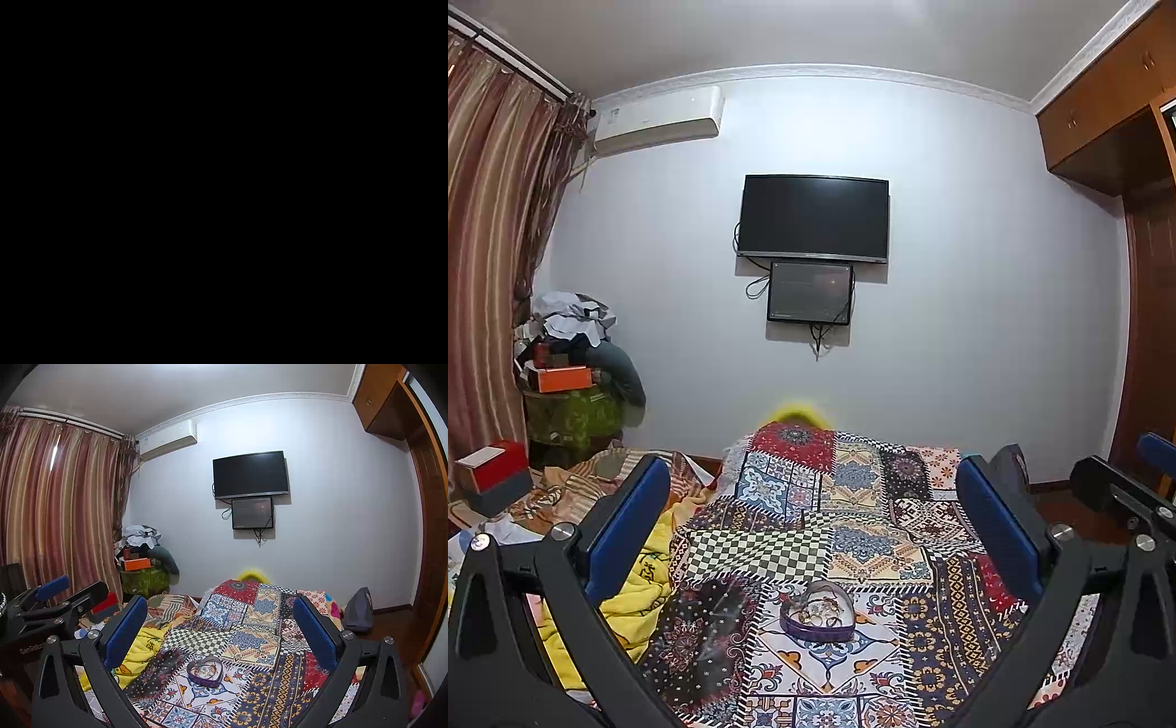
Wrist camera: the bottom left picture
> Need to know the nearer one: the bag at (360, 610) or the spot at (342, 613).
bag at (360, 610)
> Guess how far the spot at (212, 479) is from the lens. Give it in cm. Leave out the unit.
173.8
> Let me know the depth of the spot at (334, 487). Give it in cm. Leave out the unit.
129.7
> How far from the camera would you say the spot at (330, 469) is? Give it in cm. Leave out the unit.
128.3
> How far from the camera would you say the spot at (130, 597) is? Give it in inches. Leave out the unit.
70.4
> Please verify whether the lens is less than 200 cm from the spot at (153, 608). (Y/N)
Y
